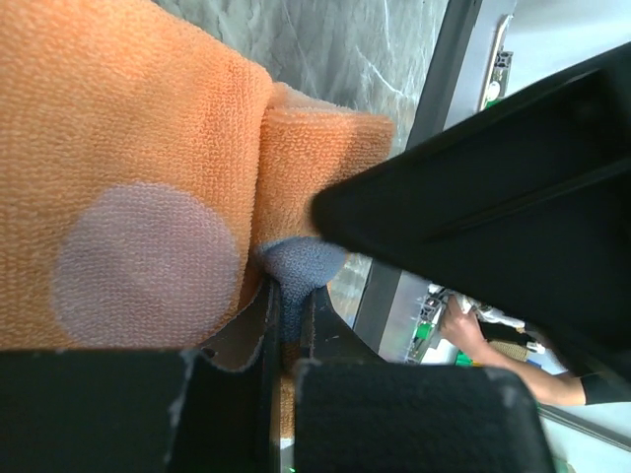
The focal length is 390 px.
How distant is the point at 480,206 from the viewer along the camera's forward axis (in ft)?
0.323

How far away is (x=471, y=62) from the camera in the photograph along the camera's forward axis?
48.4 cm

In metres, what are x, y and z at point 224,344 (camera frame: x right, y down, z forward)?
(-0.019, 0.022, 0.081)

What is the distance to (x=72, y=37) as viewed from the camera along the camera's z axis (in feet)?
0.225

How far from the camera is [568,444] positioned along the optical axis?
76.73 inches

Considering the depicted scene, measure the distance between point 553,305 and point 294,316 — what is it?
6.6cm

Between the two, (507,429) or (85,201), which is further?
(85,201)

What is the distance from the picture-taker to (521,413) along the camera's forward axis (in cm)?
3.1

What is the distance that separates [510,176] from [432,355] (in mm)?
1039

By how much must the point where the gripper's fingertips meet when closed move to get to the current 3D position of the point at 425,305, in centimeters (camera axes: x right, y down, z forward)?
(24.6, 12.7, 68.2)

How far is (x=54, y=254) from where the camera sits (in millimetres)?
78

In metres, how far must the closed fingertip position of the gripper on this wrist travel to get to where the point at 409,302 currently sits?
0.468

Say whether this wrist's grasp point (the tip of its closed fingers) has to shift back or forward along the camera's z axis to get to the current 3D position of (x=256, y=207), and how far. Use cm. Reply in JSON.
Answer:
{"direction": "back", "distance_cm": 3.0}

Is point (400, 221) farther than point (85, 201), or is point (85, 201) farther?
point (400, 221)

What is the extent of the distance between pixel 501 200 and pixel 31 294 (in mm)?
107

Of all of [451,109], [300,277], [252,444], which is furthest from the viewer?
[451,109]

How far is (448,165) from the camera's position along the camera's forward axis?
0.102 metres

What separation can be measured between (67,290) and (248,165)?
5.3cm

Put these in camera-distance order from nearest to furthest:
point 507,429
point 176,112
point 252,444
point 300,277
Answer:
point 507,429 < point 252,444 < point 176,112 < point 300,277

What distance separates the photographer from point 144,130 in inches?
3.36

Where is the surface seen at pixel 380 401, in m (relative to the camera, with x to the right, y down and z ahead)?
(0.005, 0.013, 0.032)

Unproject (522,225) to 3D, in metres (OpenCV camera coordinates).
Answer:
(0.052, -0.003, 0.096)

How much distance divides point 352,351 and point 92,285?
5.8 centimetres

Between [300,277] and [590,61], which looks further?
[300,277]

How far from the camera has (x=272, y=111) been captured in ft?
0.363

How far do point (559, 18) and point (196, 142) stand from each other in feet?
4.576

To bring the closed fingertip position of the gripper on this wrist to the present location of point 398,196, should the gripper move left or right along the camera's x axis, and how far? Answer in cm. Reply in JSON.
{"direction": "right", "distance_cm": 2.9}
